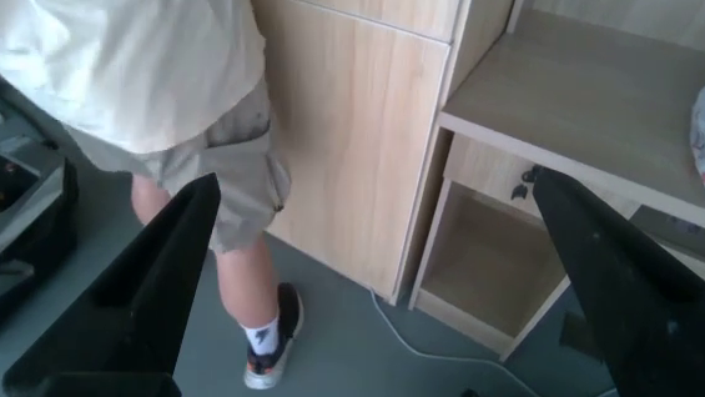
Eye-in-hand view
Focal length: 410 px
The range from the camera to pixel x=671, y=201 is 21 in.
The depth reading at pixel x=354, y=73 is 26 in.
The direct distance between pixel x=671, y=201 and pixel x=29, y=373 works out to 26 in.
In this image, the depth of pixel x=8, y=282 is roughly 39 in.
